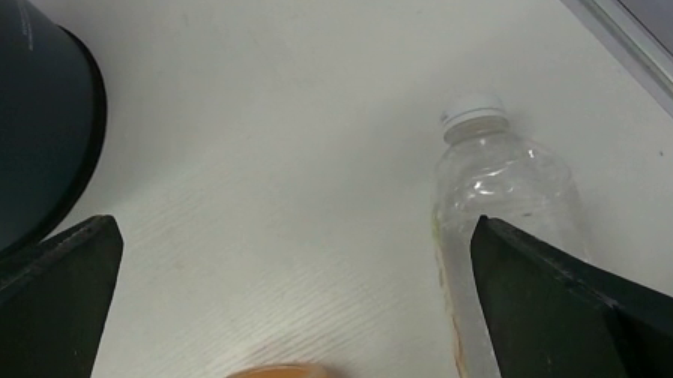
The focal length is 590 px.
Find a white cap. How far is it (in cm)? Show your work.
Pixel: (474, 105)
Edge pixels: (441, 117), (500, 102)
Apparent size = sqrt((500 - 441)^2 + (117 - 102)^2) = 61 px
Physical size: about 3.6 cm
Depth = focal length * physical size / apparent size = 590 * 3.6 / 61 = 34.8 cm
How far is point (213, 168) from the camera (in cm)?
43.8
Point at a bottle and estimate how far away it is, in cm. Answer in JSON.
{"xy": [495, 173], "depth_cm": 32.3}
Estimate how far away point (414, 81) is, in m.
0.427
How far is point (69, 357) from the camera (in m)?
0.119
